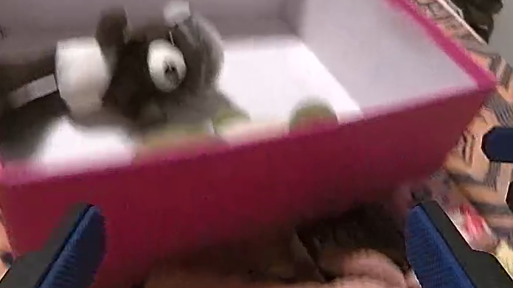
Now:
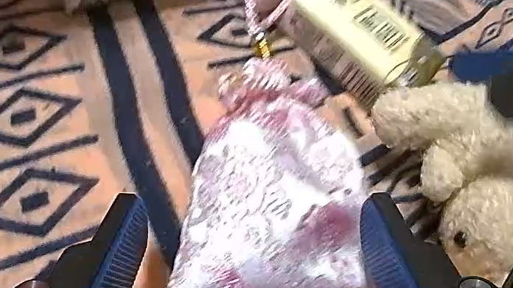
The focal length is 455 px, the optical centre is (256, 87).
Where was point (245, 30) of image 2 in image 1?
out of view
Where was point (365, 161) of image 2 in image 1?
out of view
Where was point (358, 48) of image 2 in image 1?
out of view
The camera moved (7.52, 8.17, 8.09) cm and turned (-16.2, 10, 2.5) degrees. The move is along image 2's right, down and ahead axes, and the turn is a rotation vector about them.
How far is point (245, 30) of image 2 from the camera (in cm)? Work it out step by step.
In image 1: out of view, so can't triangulate
Depth by eye ≈ 21.3 cm
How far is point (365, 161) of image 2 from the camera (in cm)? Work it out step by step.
In image 1: out of view, so can't triangulate
Depth by eye ≈ 18.5 cm
